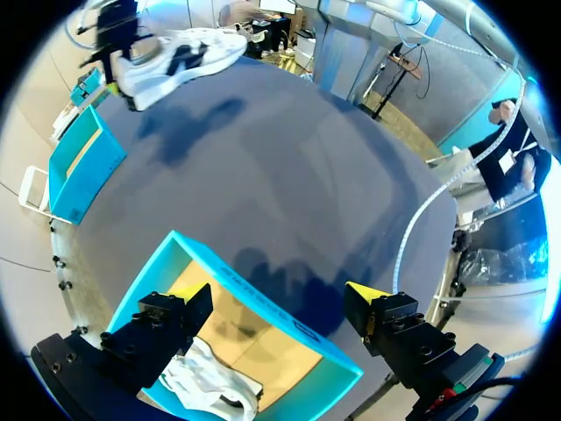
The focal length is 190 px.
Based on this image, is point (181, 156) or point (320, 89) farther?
point (320, 89)

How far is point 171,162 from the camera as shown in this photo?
420mm

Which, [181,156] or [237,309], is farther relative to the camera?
[181,156]

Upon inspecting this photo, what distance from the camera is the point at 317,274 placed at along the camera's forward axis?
0.372m

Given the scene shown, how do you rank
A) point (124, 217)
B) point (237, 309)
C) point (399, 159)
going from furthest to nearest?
point (399, 159)
point (124, 217)
point (237, 309)

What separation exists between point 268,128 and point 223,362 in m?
0.591

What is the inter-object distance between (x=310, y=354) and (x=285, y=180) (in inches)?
15.86

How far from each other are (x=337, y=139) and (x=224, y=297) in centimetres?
49.1

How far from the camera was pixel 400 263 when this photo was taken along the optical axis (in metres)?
0.392

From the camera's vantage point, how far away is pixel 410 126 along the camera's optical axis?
165.1 cm

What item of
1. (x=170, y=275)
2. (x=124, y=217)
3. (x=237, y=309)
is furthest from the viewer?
(x=124, y=217)

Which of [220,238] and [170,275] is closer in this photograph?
[170,275]

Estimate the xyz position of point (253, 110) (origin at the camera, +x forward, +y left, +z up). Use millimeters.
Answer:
(489, 75, 310)

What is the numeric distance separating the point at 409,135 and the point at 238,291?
7.554 feet

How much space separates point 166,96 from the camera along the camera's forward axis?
50.1 centimetres

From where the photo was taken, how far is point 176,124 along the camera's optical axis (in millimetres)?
459

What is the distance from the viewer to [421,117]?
4.995ft

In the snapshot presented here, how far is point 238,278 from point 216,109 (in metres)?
0.487

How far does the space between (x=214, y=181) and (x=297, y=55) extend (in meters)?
2.314

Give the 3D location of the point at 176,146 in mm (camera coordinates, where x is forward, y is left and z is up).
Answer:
(435, 285, 189)

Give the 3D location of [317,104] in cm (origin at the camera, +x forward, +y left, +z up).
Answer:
(52.1, -12.6, 35.9)

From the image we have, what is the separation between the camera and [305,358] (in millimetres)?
309

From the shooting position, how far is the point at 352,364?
208 mm
